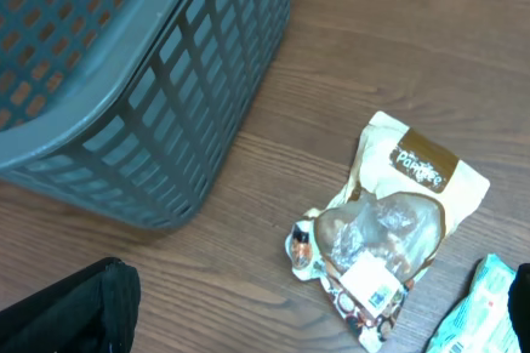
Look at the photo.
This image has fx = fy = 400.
From which side should air be blown at the brown snack bag at (360, 244) to move it away from the photo's middle, left or right?
left

After a pan to centre the brown snack bag at (360, 244) that goes twice as far as needed, on which side of centre does the brown snack bag at (360, 244) end up, right or left?
left

